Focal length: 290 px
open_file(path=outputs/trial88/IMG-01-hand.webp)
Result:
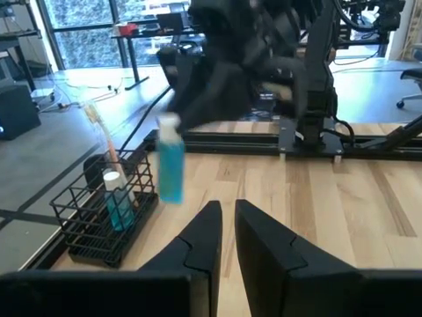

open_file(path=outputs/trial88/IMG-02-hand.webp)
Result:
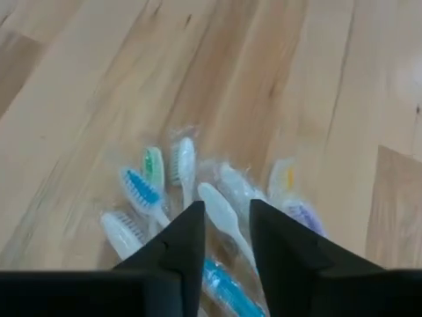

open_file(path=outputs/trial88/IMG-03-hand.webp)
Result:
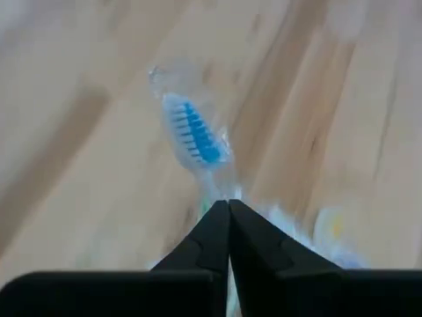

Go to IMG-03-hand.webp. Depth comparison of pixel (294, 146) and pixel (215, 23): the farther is pixel (215, 23).
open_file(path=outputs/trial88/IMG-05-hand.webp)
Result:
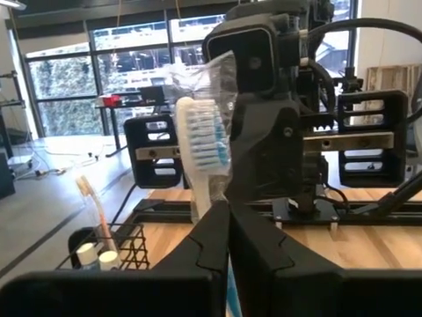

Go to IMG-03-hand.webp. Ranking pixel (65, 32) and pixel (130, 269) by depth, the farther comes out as pixel (65, 32).
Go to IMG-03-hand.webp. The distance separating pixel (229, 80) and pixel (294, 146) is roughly 82 millimetres.
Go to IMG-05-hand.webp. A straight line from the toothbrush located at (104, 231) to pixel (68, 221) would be 2436 millimetres long.
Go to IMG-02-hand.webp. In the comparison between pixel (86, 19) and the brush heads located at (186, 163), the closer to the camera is the brush heads located at (186, 163).
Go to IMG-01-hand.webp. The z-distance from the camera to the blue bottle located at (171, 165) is 280 millimetres.
